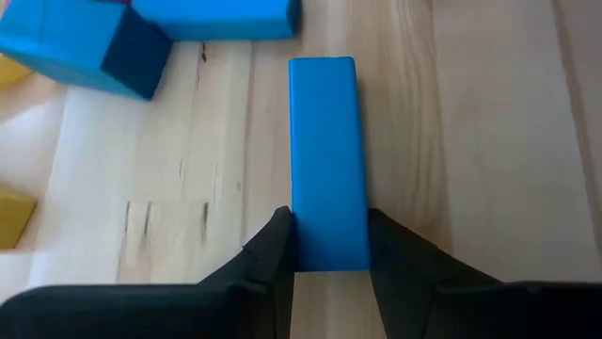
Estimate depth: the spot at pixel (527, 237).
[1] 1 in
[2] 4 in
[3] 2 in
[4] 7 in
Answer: [2] 4 in
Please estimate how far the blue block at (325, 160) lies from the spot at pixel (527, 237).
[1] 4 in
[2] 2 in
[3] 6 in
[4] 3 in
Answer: [4] 3 in
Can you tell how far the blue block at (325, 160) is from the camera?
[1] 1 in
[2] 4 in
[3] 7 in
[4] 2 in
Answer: [2] 4 in
